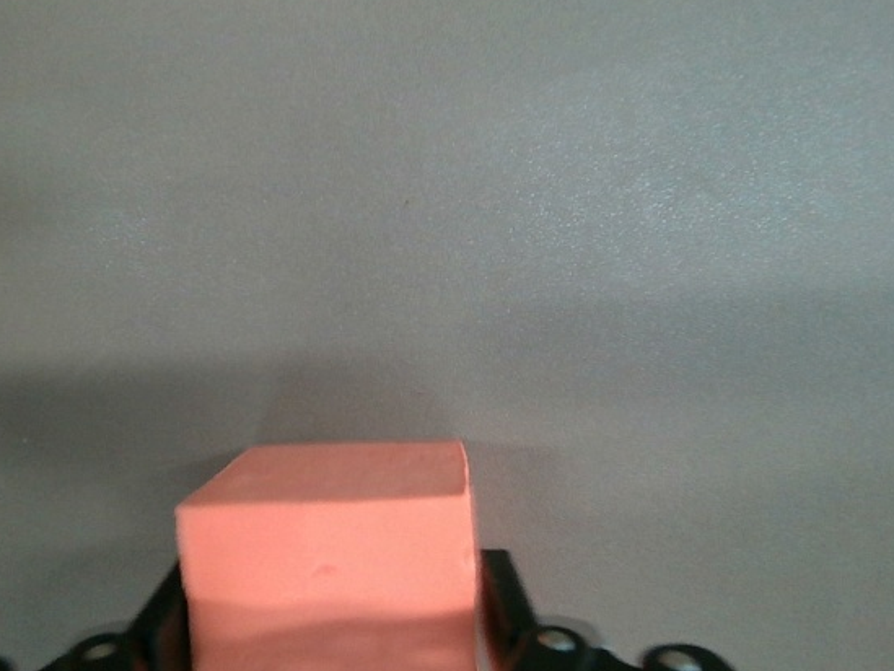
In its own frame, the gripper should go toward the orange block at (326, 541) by 0 cm to the left and 3 cm up.
